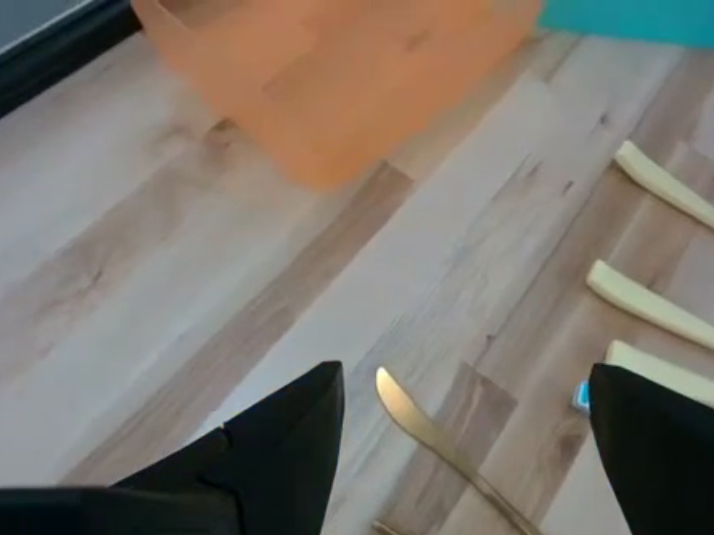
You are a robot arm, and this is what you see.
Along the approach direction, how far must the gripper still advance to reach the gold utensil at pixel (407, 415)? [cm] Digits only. 15.2
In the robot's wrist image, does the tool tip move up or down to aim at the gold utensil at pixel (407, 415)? down
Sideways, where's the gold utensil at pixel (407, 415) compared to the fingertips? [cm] 1.7 to the left
